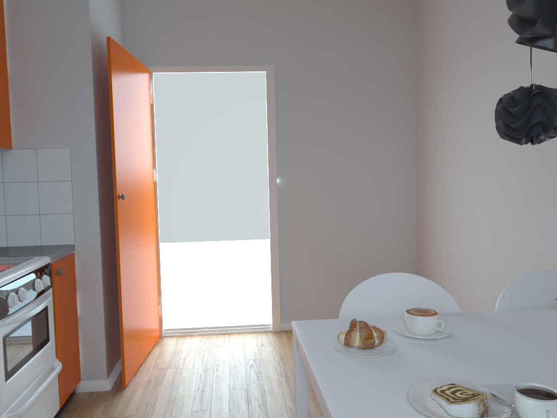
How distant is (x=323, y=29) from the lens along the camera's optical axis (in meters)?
3.70

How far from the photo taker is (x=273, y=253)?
3747 millimetres

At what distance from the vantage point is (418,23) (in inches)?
146

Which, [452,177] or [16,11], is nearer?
[16,11]

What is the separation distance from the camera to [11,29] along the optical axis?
2.67 m

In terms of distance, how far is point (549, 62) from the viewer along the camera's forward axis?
2217 millimetres

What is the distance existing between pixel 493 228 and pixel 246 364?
5.68 feet

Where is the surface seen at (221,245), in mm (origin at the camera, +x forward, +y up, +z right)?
(15809, -1380, -1389)

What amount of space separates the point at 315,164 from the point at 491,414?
2.93 meters

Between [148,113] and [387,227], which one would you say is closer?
[148,113]

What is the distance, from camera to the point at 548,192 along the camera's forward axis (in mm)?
2253

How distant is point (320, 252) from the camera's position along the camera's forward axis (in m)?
3.80

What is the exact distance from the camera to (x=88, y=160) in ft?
9.00

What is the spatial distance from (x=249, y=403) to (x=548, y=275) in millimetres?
1636

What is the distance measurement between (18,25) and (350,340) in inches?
99.1

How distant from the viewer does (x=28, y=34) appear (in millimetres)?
2679

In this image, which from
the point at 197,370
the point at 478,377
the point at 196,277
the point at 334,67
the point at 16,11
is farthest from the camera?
the point at 196,277

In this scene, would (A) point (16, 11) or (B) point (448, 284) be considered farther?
(B) point (448, 284)

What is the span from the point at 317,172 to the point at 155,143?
1.26 meters

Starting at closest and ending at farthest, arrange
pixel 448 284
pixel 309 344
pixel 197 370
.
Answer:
pixel 309 344, pixel 197 370, pixel 448 284

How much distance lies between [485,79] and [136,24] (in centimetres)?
245

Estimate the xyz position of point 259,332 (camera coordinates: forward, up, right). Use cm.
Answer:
(376, -101, -4)

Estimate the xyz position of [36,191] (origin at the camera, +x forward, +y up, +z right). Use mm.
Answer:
(2728, 70, -1289)
